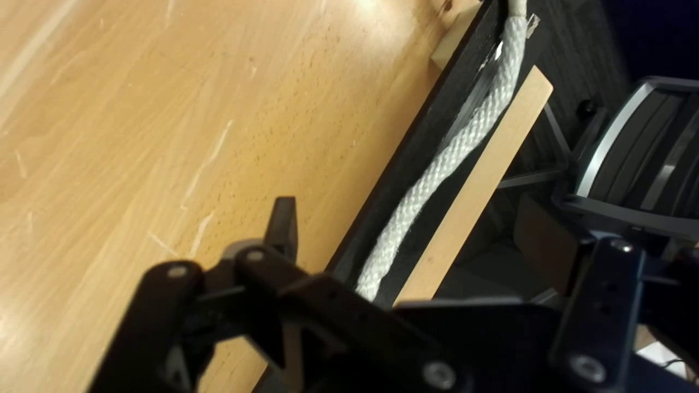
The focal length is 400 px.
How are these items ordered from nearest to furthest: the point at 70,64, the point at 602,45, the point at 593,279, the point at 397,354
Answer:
the point at 397,354
the point at 593,279
the point at 70,64
the point at 602,45

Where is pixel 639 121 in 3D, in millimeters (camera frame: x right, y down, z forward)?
(831, -217, 1153)

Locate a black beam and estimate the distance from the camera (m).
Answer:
(426, 137), 0.366 m

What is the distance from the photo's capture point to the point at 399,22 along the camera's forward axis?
38.5 cm

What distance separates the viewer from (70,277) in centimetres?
30.3

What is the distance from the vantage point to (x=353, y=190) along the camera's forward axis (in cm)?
39.3

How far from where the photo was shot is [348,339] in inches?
3.00

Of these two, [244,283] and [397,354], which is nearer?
[397,354]

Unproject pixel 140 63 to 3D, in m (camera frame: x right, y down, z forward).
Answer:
(-0.157, -0.100, 0.300)

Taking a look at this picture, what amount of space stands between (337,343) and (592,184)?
127.6 centimetres

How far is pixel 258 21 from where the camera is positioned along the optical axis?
328 millimetres

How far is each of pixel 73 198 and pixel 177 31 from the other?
5.82 inches

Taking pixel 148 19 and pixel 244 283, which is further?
pixel 148 19

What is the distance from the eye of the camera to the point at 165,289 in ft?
0.310

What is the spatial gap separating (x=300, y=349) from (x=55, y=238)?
29.0cm

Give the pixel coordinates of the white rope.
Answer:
(438,170)

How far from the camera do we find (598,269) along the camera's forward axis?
0.096m

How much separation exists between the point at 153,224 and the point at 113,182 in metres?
0.043

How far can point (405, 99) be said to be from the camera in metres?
0.405
